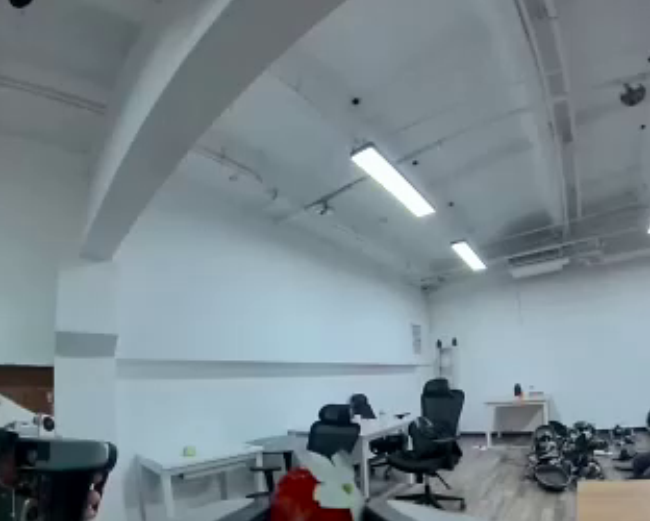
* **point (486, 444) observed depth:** 3.936 m
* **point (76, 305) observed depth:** 1.708 m
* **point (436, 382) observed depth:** 2.616 m
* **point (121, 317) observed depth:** 2.112 m
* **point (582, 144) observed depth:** 3.068 m
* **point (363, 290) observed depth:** 4.597 m
